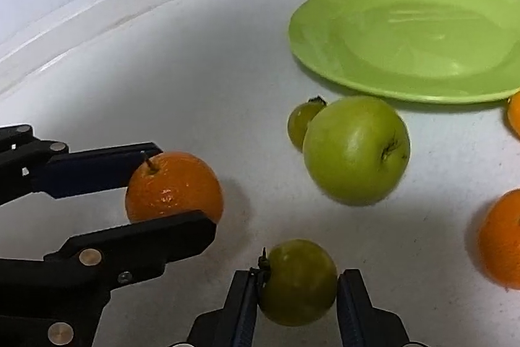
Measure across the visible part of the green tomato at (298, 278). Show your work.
True size ≈ 2.9 cm
Edge pixels: (295, 326), (301, 239)
Size in pixels = √((301 - 295)² + (326 - 239)²) = 87 px
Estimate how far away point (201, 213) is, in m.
0.130
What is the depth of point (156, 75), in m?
0.321
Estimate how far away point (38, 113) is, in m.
0.333
